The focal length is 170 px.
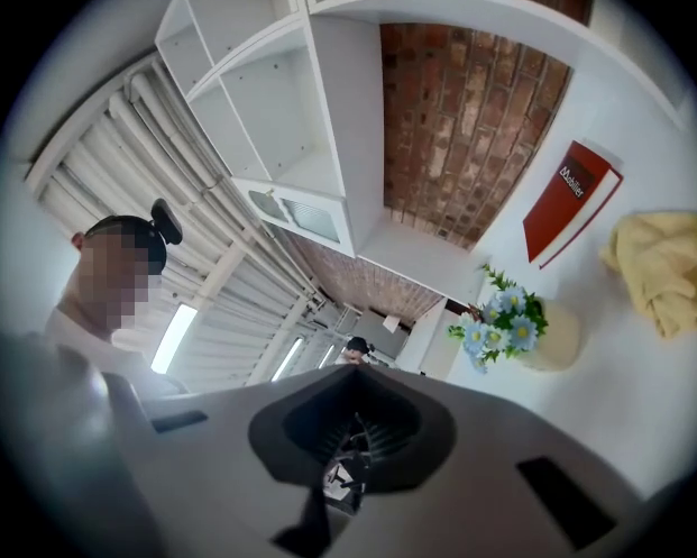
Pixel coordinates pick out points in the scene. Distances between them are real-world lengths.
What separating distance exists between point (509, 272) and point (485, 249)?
203 millimetres

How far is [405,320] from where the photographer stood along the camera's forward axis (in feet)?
7.402

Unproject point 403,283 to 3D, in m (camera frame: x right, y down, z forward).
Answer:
(0.460, 0.037, 1.373)

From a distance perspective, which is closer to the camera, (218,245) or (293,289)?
(218,245)

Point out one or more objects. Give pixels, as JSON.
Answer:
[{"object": "cloth", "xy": [663, 264]}, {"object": "pot", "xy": [544, 332]}]

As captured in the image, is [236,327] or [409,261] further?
[236,327]

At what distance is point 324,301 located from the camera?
3.664m

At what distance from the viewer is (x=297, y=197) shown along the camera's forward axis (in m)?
0.526

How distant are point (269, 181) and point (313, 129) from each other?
27.5cm

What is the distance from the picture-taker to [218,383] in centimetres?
222.9

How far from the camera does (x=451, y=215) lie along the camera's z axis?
2.013 ft

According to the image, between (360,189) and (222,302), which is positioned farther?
(222,302)

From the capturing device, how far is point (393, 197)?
0.714 m

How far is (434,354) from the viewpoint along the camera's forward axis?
0.992 m

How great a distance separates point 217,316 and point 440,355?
252.8cm

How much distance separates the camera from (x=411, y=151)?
1.602 feet

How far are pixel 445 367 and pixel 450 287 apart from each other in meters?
0.697

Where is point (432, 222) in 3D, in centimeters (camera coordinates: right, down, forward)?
(38.6, -26.0, 70.9)
